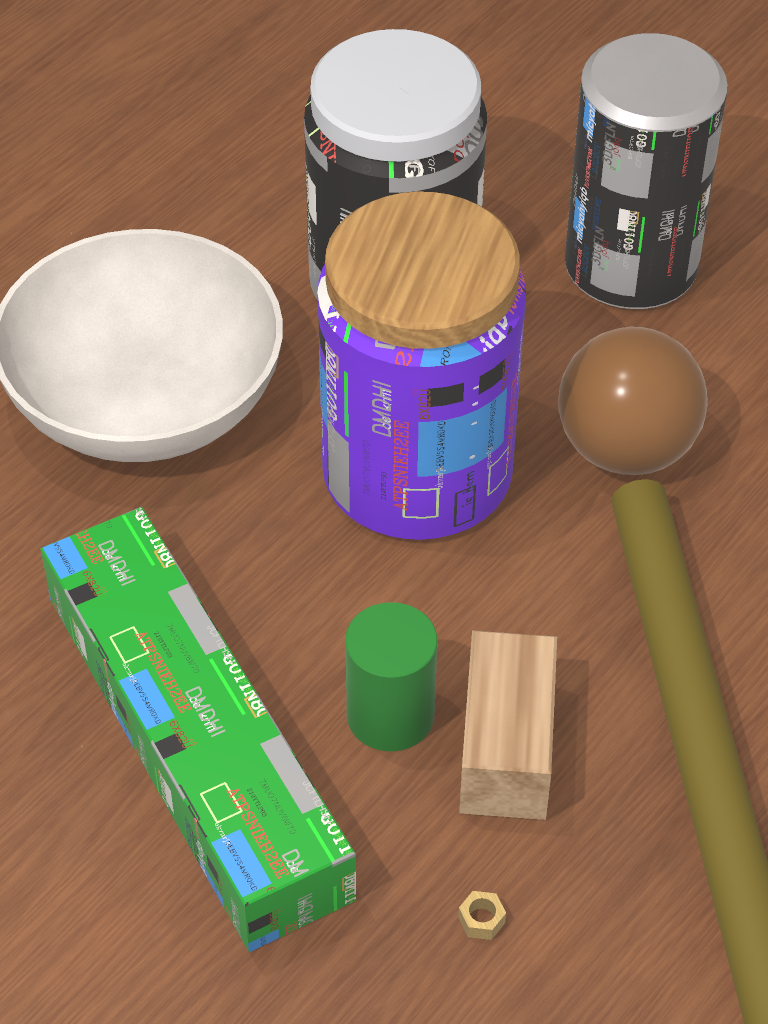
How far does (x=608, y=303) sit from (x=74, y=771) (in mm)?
354

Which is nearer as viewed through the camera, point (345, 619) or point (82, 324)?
point (345, 619)

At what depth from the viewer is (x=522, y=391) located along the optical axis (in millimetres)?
1043

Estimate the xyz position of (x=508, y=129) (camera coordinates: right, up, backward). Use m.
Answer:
(0.065, 0.200, -1.159)

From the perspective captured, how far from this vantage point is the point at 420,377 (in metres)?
0.897

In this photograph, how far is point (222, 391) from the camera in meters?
1.035

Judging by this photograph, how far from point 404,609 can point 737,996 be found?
20.0 centimetres

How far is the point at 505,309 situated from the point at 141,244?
0.227 meters

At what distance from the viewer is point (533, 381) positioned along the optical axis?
1.047 meters

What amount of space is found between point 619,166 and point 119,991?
1.408 ft

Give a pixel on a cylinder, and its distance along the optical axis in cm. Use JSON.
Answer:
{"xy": [391, 676], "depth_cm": 87.5}

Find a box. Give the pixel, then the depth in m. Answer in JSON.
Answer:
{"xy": [200, 730], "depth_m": 0.878}

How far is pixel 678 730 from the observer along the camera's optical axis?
0.902m

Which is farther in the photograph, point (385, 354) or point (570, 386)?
point (570, 386)

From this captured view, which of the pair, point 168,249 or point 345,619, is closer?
point 345,619

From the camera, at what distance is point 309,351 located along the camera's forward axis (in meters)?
1.059

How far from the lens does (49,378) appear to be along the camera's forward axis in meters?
1.033

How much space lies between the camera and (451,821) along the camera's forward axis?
897 millimetres

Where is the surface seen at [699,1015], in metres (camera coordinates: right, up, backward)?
(0.120, -0.192, -0.844)
